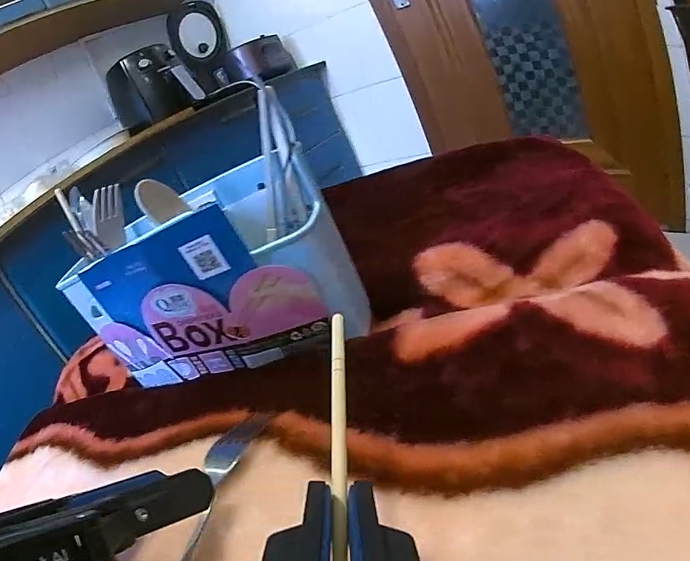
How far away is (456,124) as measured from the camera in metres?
1.367

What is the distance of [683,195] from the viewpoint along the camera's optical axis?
1.102 m

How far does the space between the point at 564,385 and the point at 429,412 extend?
0.060 meters

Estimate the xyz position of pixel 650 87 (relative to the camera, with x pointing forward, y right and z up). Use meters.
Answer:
(0.991, 0.891, 0.645)

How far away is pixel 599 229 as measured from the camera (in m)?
0.255

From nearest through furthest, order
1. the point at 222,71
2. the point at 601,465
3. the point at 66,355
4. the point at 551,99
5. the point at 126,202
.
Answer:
the point at 601,465
the point at 66,355
the point at 126,202
the point at 551,99
the point at 222,71

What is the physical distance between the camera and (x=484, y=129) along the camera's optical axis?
1340 millimetres

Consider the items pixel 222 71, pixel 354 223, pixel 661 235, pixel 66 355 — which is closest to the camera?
pixel 661 235

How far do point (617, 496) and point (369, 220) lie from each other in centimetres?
31.8

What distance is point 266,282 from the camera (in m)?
0.235

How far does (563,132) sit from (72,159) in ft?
5.064

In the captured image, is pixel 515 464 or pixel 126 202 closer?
pixel 515 464

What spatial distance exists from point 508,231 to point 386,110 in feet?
4.332

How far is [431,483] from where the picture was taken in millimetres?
148

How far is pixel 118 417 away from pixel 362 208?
0.290 m

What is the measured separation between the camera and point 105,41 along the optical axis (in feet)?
4.163

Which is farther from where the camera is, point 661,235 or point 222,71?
point 222,71

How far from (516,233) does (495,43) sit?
1.184 m

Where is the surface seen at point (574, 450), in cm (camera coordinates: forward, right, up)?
(13.5, 8.5, -5.7)

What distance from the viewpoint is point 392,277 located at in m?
0.304

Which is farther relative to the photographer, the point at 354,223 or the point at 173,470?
the point at 354,223

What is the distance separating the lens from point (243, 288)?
0.235 meters

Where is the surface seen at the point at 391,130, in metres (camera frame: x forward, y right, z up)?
(1.513, 0.164, 0.548)
